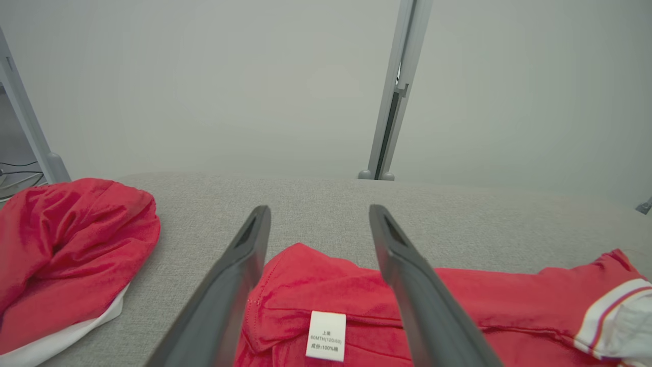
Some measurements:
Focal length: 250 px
Give me the depth of the surface at (190,210). In metres, please.
Answer: 0.33 metres
Quick one: depth of the surface at (391,129)? In metres, please.
Answer: 0.73 metres
i need the depth for the surface at (311,213)
In metres, please.
Answer: 0.34 metres
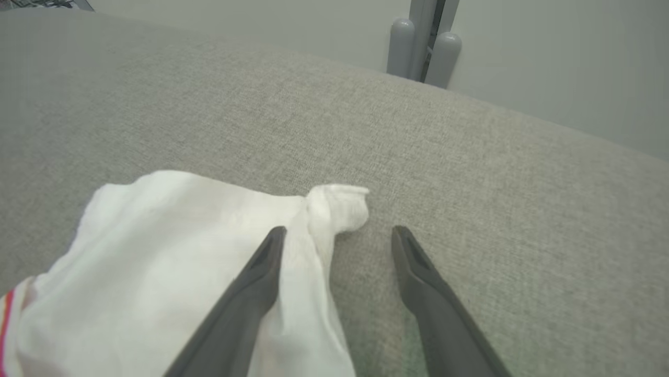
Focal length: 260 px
Give me the depth of the surface at (546,255). In metres, please.
Answer: 0.10 metres
Quick one: depth of the surface at (562,82)? In metres, please.
Answer: 0.35 metres
i need the depth for the surface at (446,67)
In metres, please.
Answer: 0.41 metres
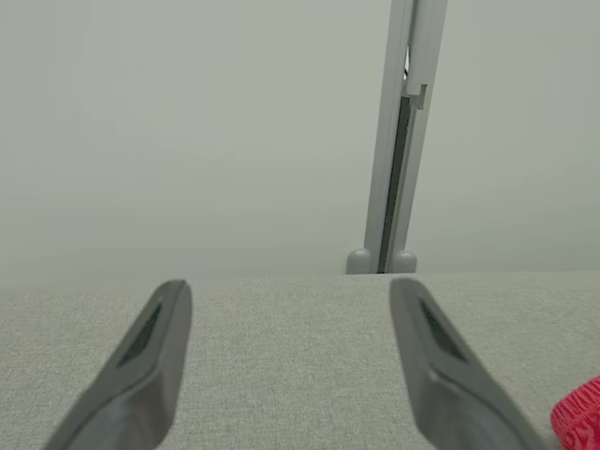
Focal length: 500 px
Give me the depth of the surface at (361,249). In metres, please.
Answer: 0.83 metres
Quick one: depth of the surface at (449,418)? In metres, please.
Answer: 0.08 metres
i need the depth for the surface at (293,409)
In metres, please.
Answer: 0.31 metres
